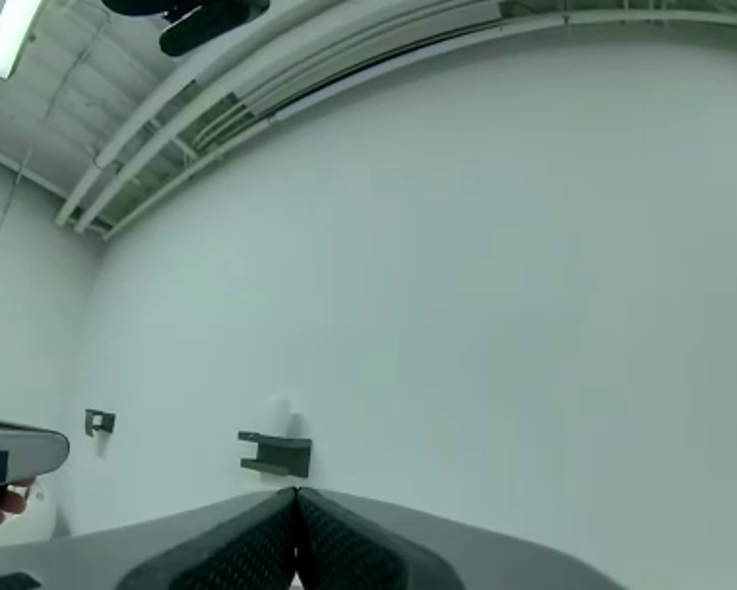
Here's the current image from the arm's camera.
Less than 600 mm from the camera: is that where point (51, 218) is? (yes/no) No
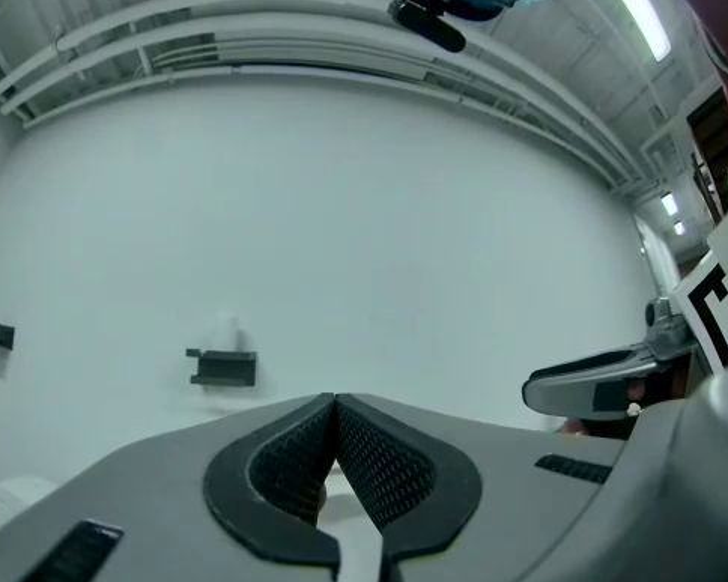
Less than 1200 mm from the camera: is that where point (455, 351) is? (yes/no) Yes
